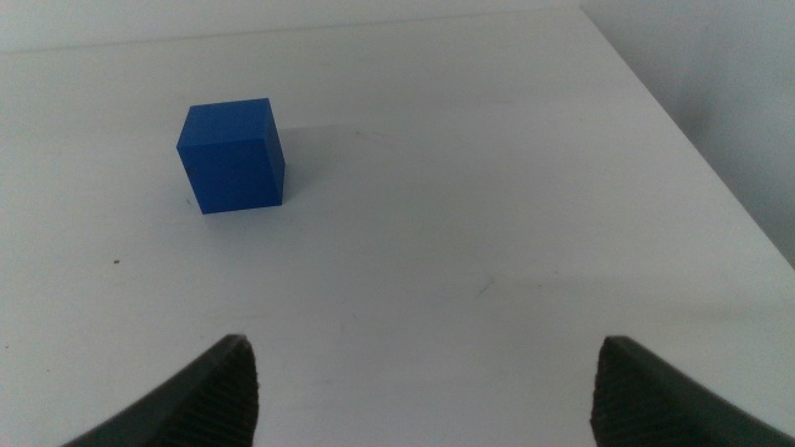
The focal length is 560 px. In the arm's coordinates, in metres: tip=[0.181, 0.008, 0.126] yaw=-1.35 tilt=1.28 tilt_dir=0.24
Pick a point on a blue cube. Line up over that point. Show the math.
Blue cube: at (232, 158)
Where the gripper would land: below the image
Error right in the image ≈ -0.113 m
Error up in the image ≈ 0.220 m
Image right, in the arm's axes = (cos(yaw), sin(yaw)) = (cos(-1.35), sin(-1.35)) = (0.219, -0.976)
Image up, in the arm's axes = (-sin(yaw), cos(yaw)) = (0.976, 0.219)
Move = error right × image right + error up × image up = -0.113 × (0.219, -0.976) + 0.220 × (0.976, 0.219) = (0.190, 0.158) m
Target = tip + move = (0.181, 0.008) + (0.190, 0.158) = (0.371, 0.166) m
Distance to move = √(0.190² + 0.158²) = 0.247 m
Already lined up (within 0.02 m)? 0.247 ≥ 0.02, so no
